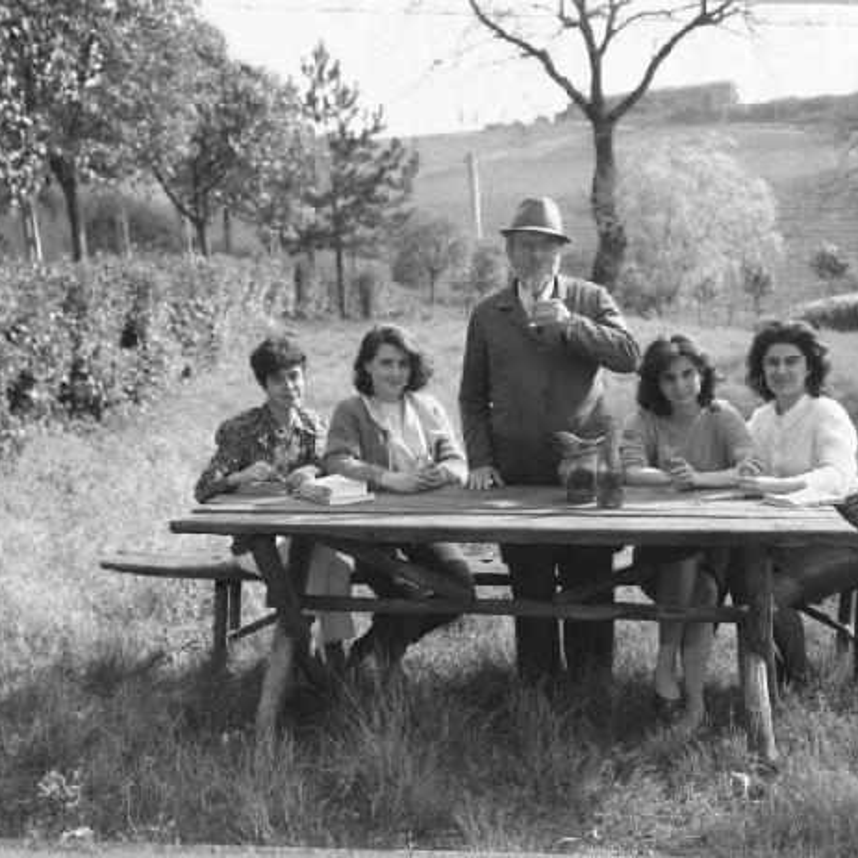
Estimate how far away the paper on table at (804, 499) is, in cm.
364.4
